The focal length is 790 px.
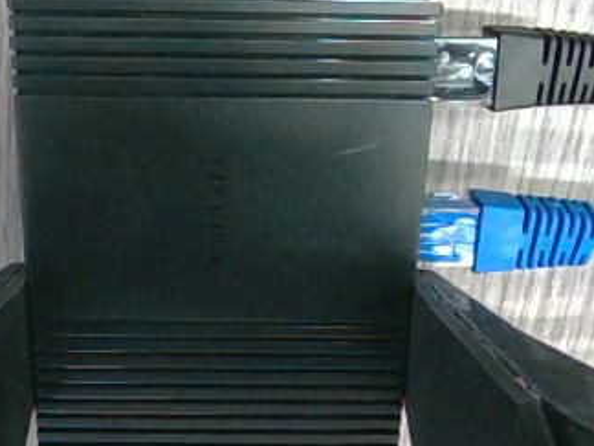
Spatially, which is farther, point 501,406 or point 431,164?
point 431,164

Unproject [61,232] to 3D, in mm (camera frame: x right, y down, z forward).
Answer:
(-38, 1, 124)

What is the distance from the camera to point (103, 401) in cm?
13.6

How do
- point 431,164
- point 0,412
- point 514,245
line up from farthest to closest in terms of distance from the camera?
point 431,164 > point 514,245 > point 0,412

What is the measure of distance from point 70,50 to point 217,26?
0.02 meters

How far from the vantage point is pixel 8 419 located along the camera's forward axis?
119 mm

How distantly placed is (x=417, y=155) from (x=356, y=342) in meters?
0.03

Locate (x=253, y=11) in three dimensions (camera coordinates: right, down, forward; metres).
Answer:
(-0.006, -0.031, 0.114)

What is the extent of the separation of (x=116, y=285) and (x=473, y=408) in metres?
0.06

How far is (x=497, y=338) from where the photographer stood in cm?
10.7

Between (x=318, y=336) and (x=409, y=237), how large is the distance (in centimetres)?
2.3

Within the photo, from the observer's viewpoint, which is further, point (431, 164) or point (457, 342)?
point (431, 164)

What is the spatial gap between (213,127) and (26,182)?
3.1 centimetres

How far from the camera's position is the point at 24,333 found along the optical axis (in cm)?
12.8

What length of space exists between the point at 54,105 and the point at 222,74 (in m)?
0.03

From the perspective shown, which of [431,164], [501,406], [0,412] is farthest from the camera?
[431,164]

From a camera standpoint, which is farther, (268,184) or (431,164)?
(431,164)

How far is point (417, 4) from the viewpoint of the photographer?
0.383ft

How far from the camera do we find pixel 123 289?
0.422ft

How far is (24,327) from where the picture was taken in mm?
128

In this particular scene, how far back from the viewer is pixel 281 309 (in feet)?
0.43

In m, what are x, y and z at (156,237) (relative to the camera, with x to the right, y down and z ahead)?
(-0.023, 0.002, 0.126)

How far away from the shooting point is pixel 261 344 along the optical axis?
5.30 inches
